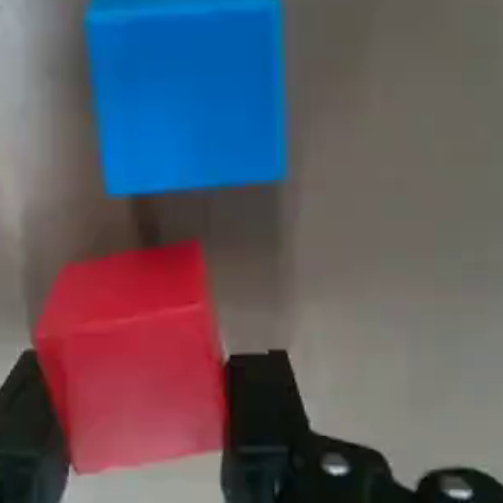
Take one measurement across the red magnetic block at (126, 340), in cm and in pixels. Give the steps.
Physical span ≈ 4.6 cm
Endpoints: (111, 257), (149, 462)
Span in the image = √((149 - 111)² + (462 - 257)²) = 208 px
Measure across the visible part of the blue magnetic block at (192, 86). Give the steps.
Physical span ≈ 3.4 cm
Endpoints: (95, 95), (283, 78)
Span in the image = √((283 - 95)² + (95 - 78)²) = 189 px
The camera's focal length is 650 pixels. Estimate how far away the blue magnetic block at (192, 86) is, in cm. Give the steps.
Depth = focal length · physical span / span in the image = 650 · 3.4 / 189 = 11.7 cm
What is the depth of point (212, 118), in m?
0.12
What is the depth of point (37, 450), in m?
0.11
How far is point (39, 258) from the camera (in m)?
0.17
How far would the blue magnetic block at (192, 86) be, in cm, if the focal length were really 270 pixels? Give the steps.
Depth = focal length · physical span / span in the image = 270 · 3.4 / 189 = 4.9 cm
